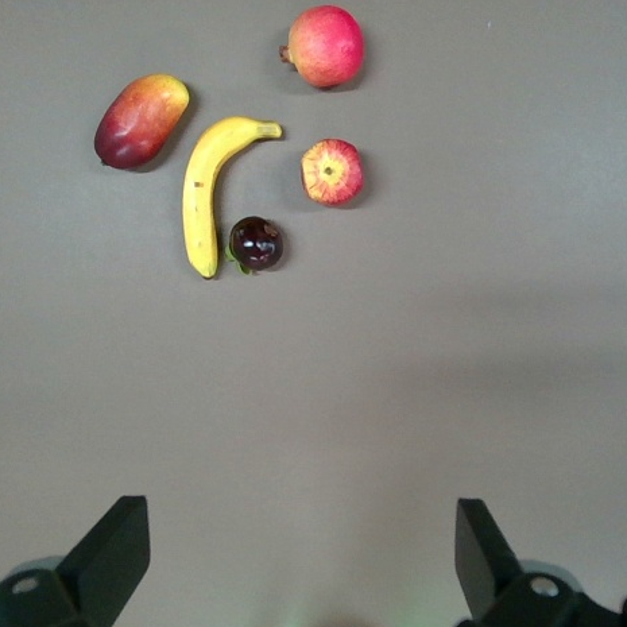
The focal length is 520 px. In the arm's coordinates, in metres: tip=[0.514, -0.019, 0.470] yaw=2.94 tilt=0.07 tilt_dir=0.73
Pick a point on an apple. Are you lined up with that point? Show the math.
Apple: at (331, 171)
Spot straight below the gripper: (342, 323)
Gap right in the picture ~ -0.006 m
Gap up in the picture ~ 0.168 m
Picture right, in the arm's axes = (cos(yaw), sin(yaw)) = (cos(2.94), sin(2.94)) = (-0.980, 0.200)
Picture up, in the arm's axes = (-sin(yaw), cos(yaw)) = (-0.200, -0.980)
Move = gap right * picture right + gap up * picture up = -0.006 * (-0.980, 0.200) + 0.168 * (-0.200, -0.980) = (-0.028, -0.166) m
Goal = tip + move = (0.514, -0.019) + (-0.028, -0.166) = (0.486, -0.185) m
Distance to move = sqrt((-0.028)**2 + (-0.166)**2) = 0.168 m
Lined up (within 0.02 m)? 0.168 >= 0.02, so no
